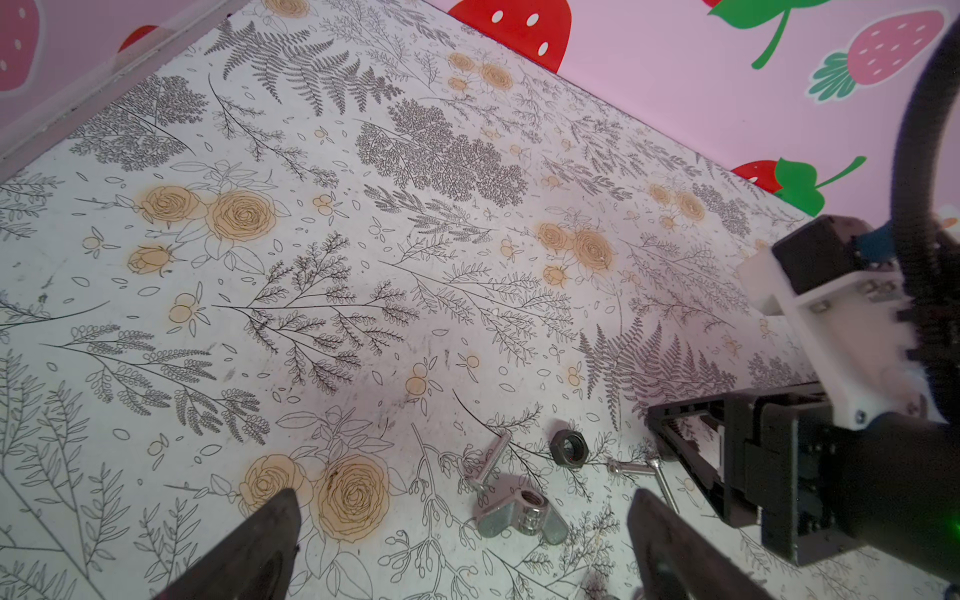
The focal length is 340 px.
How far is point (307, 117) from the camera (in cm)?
27.8
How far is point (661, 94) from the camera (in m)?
0.424
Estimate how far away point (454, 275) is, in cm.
25.7
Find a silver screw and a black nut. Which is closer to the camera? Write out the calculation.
Silver screw: pixel (478, 482), depth ~ 19.5 cm
Black nut: pixel (568, 444), depth ~ 22.3 cm
Depths: 19.5 < 22.3
Closer: silver screw
